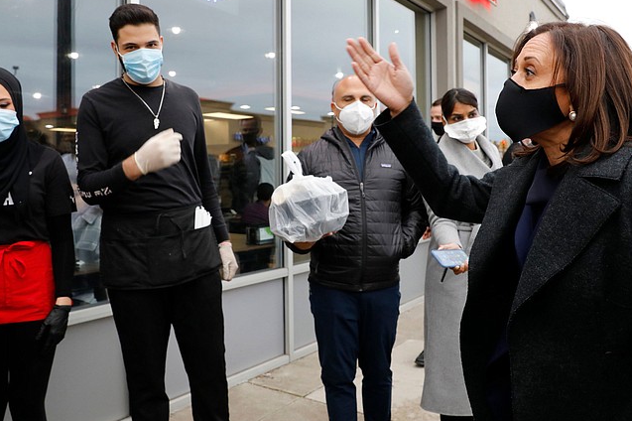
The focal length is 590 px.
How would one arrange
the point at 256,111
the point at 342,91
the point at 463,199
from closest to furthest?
the point at 463,199, the point at 342,91, the point at 256,111

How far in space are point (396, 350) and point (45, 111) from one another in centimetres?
337

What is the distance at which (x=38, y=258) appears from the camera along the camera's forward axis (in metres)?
2.33

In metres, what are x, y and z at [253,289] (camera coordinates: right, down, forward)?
(-0.46, 0.58, 4.37)

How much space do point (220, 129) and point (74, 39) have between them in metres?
1.27

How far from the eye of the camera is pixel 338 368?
2.77 metres

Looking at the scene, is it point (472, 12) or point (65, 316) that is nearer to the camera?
point (65, 316)

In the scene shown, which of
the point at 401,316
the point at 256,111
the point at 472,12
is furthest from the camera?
the point at 472,12

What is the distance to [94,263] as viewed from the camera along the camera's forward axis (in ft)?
11.0

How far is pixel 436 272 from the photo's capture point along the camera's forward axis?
119 inches

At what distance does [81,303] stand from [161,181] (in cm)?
120

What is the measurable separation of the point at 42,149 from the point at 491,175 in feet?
5.91

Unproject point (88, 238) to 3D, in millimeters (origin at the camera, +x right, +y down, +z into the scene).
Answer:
(-1291, 161, 3313)

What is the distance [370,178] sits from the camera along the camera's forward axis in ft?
9.35

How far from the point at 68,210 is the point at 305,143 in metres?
2.92

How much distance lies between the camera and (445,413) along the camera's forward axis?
2.81 meters

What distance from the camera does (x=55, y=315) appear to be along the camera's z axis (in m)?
2.31

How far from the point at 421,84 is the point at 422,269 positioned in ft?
7.50

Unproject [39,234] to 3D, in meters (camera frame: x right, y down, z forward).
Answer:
(-1.11, 0.10, 2.34)

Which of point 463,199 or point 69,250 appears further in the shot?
point 69,250

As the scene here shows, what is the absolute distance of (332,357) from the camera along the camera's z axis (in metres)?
2.78

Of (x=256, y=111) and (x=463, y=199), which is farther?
(x=256, y=111)

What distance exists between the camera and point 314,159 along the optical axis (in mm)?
2928
